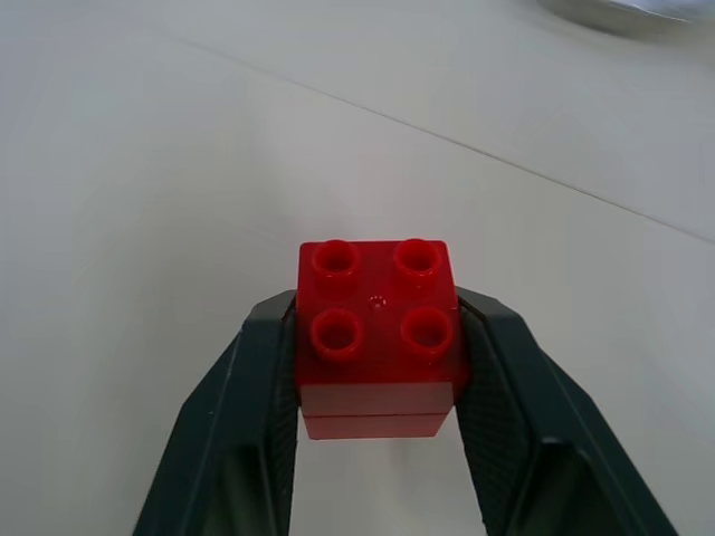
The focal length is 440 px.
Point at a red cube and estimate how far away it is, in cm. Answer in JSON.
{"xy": [378, 336], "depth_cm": 7.8}
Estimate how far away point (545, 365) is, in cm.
6.4
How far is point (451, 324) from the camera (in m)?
0.08
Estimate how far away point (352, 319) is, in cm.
7.6
